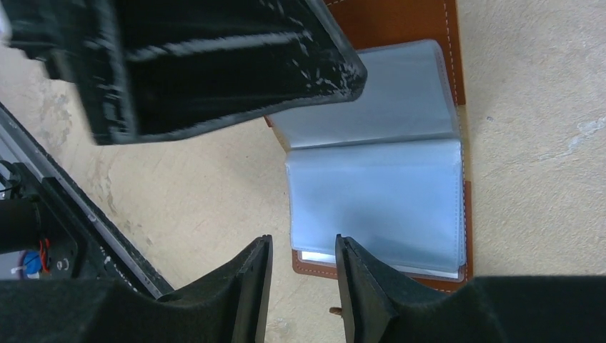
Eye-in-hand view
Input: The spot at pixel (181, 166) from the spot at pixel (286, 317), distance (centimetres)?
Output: 14.7 cm
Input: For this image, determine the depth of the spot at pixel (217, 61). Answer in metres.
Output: 0.086 m
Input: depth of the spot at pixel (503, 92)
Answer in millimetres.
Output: 142 mm
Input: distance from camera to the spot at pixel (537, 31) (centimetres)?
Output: 13.5 cm
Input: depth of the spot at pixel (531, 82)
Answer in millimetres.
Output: 137 mm
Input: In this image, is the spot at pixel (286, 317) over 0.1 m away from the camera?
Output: yep
